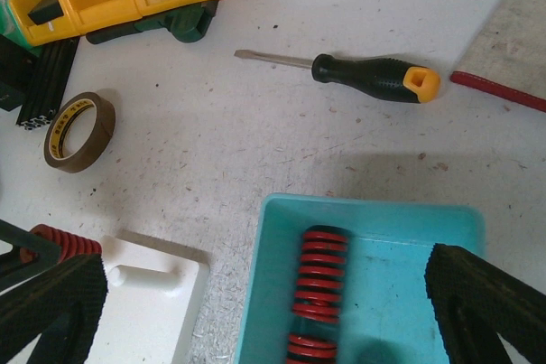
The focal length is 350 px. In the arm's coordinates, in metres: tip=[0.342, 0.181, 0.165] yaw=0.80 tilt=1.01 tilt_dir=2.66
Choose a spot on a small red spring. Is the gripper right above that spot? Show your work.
Small red spring: pixel (307, 350)
Going straight down, the gripper lands at: (366, 302)
Gap right in the image ≈ -0.032 m
Gap up in the image ≈ -0.026 m
Image right, in the arm's axes = (cos(yaw), sin(yaw)) = (cos(0.80), sin(0.80)) = (0.697, 0.717)
Image up, in the arm's axes = (-sin(yaw), cos(yaw)) = (-0.717, 0.697)
Move = gap right × image right + gap up × image up = -0.032 × (0.697, 0.717) + (-0.026) × (-0.717, 0.697) = (-0.004, -0.041) m
Goal = tip + move = (0.342, 0.181) + (-0.004, -0.041) = (0.338, 0.140) m
Length of the move = √((-0.004)² + (-0.041)²) = 0.041 m
Lined up (within 0.02 m)? 0.041 ≥ 0.02, so no
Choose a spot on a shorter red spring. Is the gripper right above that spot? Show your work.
Shorter red spring: pixel (319, 284)
Going straight down, the gripper lands at: (366, 302)
Gap right in the image ≈ -0.022 m
Gap up in the image ≈ 0.008 m
Image right, in the arm's axes = (cos(yaw), sin(yaw)) = (cos(0.80), sin(0.80)) = (0.697, 0.717)
Image up, in the arm's axes = (-sin(yaw), cos(yaw)) = (-0.717, 0.697)
Move = gap right × image right + gap up × image up = -0.022 × (0.697, 0.717) + 0.008 × (-0.717, 0.697) = (-0.021, -0.010) m
Goal = tip + move = (0.342, 0.181) + (-0.021, -0.010) = (0.321, 0.171) m
Length of the move = √((-0.021)² + (-0.010)²) = 0.023 m
Lined up (within 0.02 m)? 0.023 ≥ 0.02, so no
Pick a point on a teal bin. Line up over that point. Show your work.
Teal bin: pixel (387, 327)
Going straight down, the gripper lands at: (366, 302)
Gap right in the image ≈ 0.011 m
Gap up in the image ≈ -0.014 m
Image right, in the arm's axes = (cos(yaw), sin(yaw)) = (cos(0.80), sin(0.80)) = (0.697, 0.717)
Image up, in the arm's axes = (-sin(yaw), cos(yaw)) = (-0.717, 0.697)
Move = gap right × image right + gap up × image up = 0.011 × (0.697, 0.717) + (-0.014) × (-0.717, 0.697) = (0.018, -0.002) m
Goal = tip + move = (0.342, 0.181) + (0.018, -0.002) = (0.360, 0.179) m
Length of the move = √(0.018² + (-0.002)²) = 0.018 m
Lined up before the move (within 0.02 m)? 0.018 < 0.02, so yes
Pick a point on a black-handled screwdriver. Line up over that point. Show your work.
Black-handled screwdriver: pixel (393, 79)
Going straight down, the gripper lands at: (366, 302)
Gap right in the image ≈ 0.043 m
Gap up in the image ≈ 0.139 m
Image right, in the arm's axes = (cos(yaw), sin(yaw)) = (cos(0.80), sin(0.80)) = (0.697, 0.717)
Image up, in the arm's axes = (-sin(yaw), cos(yaw)) = (-0.717, 0.697)
Move = gap right × image right + gap up × image up = 0.043 × (0.697, 0.717) + 0.139 × (-0.717, 0.697) = (-0.070, 0.128) m
Goal = tip + move = (0.342, 0.181) + (-0.070, 0.128) = (0.272, 0.309) m
Length of the move = √((-0.070)² + 0.128²) = 0.146 m
Lined up before the move (within 0.02 m)? 0.146 ≥ 0.02, so no
